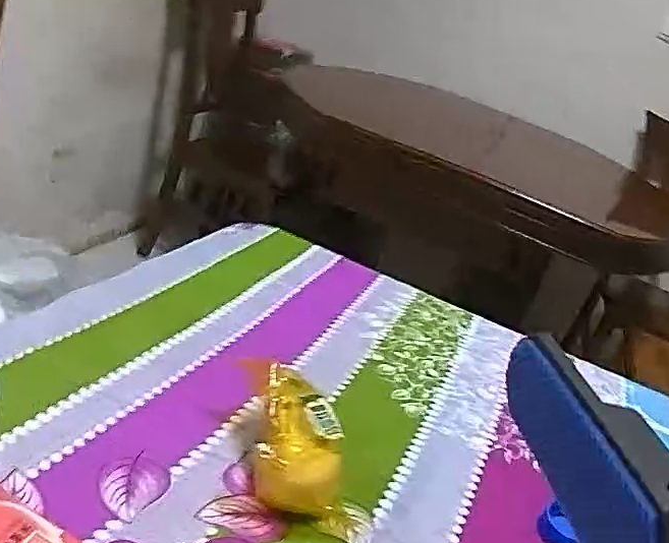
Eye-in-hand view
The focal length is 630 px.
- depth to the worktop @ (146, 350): 0.409 metres
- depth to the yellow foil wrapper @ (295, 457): 0.317 metres
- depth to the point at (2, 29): 1.221 metres
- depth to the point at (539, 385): 0.107 metres
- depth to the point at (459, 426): 0.443 metres
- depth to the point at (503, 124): 1.899 metres
